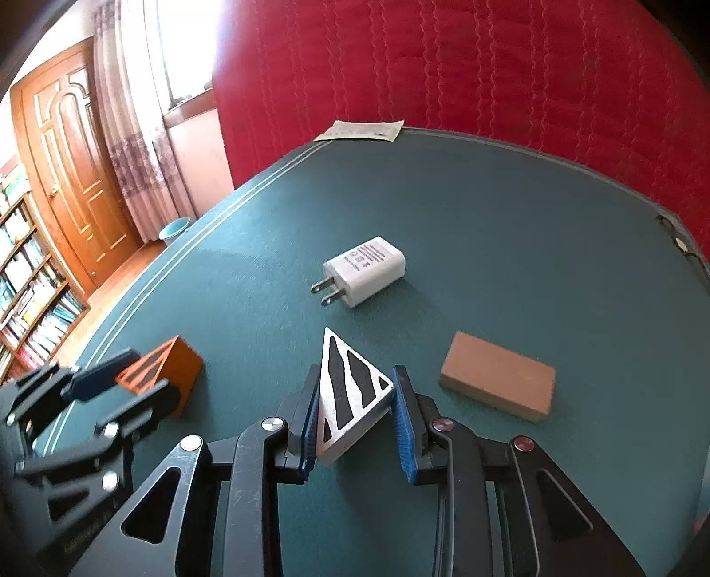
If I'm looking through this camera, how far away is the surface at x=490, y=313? 6.0 in.
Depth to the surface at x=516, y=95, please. I'd say 12.3 in.
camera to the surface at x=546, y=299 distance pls Estimated at 6.1 in.
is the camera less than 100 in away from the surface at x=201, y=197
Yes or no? Yes
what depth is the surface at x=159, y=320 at Depth: 7.1 in.
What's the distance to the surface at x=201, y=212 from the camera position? 62.4 in, roughly.
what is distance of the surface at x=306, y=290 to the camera 7.2 in, roughly.
